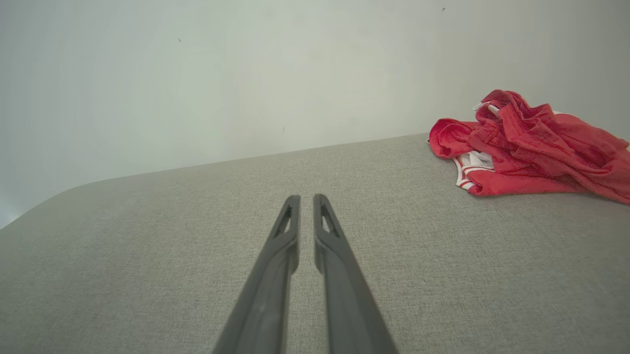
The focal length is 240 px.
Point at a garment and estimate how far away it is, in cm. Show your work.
Location: (526, 147)
Endpoints: (527, 193), (532, 107)
Span in the image = √((532 − 527)² + (193 − 107)²) = 86 px
Physical span ≈ 9.7 cm
Distance from the camera = focal length × physical span ÷ span in the image = 240 × 9.7 ÷ 86 = 27.1 cm
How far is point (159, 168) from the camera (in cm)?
71.9
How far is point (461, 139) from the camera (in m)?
0.35
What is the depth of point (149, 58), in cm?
56.7
